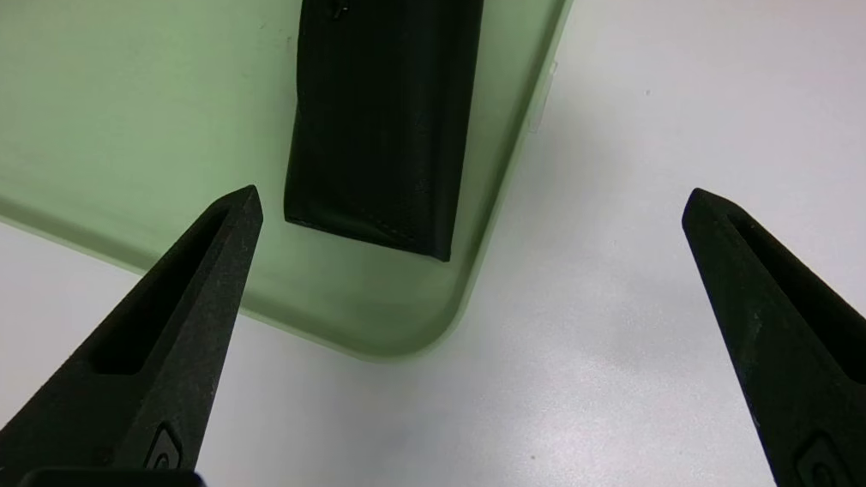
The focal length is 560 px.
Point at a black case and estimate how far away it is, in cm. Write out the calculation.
Pixel: (383, 82)
Endpoints: (295, 70), (473, 91)
Size in pixels = √((473 − 295)² + (91 − 70)²) = 179 px
Actual size ≈ 6.7 cm
Depth = focal length × actual size ÷ size in pixels = 560 × 6.7 ÷ 179 = 21.0 cm
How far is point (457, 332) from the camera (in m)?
0.234
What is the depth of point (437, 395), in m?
0.235
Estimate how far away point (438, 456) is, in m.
0.236
